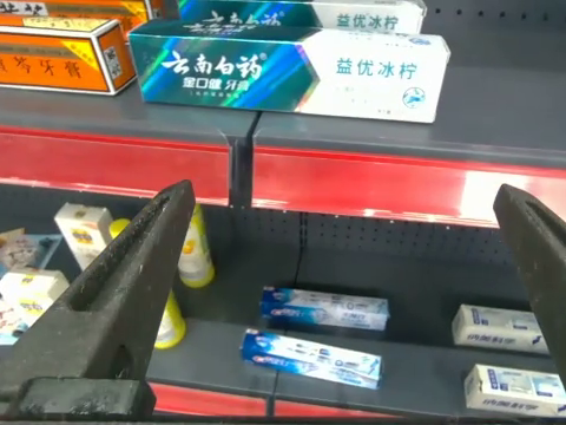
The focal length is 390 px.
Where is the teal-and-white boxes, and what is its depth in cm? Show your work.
Pixel: (290, 71)
Opposite edges: (133, 57), (442, 80)
Size in the image = sqrt((442 - 133)^2 + (80 - 57)^2) = 310 px
True size ≈ 21.3 cm
Depth = focal length * true size / size in the image = 390 * 21.3 / 310 = 26.8 cm
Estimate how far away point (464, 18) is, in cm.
45.4
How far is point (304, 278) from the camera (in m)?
0.678
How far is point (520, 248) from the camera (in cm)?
11.5
